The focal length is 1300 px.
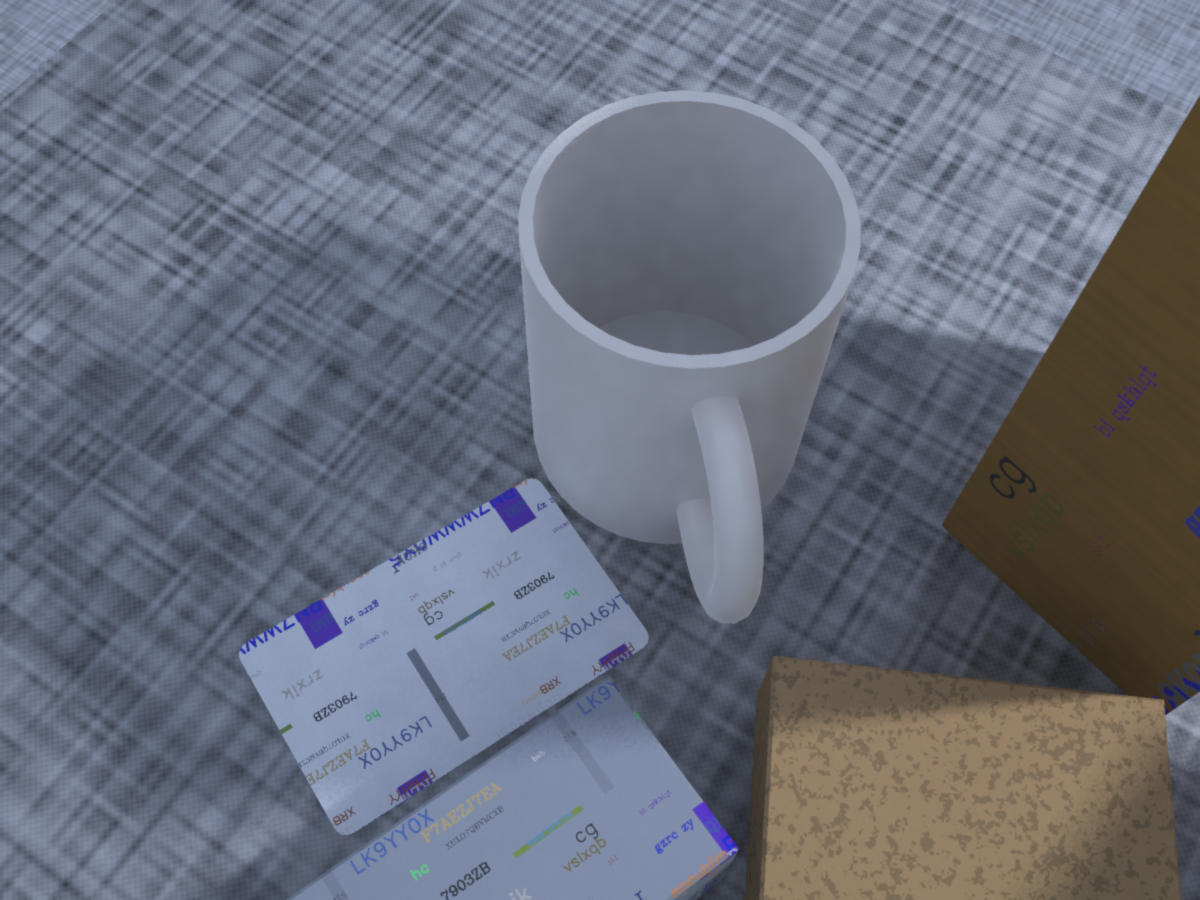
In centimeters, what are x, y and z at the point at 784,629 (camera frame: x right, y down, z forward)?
(4.5, 4.4, 32.0)

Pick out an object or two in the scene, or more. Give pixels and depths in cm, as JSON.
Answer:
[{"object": "mug", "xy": [685, 275], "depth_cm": 34.1}]

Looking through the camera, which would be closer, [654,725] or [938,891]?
[938,891]

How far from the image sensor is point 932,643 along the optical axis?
0.318 m

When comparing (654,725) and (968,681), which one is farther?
(654,725)

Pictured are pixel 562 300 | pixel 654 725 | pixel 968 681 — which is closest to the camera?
pixel 562 300

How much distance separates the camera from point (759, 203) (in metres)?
0.305

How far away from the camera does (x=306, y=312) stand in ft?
1.182

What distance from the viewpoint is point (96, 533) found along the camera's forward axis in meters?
0.329

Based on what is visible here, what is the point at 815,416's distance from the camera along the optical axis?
1.138 ft

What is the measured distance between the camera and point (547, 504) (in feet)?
1.094

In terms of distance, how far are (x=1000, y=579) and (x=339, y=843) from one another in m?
0.172

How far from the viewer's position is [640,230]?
12.71 inches

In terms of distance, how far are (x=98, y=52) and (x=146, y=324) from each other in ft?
0.341

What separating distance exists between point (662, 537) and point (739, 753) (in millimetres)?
56

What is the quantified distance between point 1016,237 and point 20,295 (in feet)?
0.924

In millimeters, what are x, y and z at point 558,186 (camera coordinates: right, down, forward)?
(-9, -58, 285)

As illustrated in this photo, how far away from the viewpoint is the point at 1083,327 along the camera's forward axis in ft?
0.800
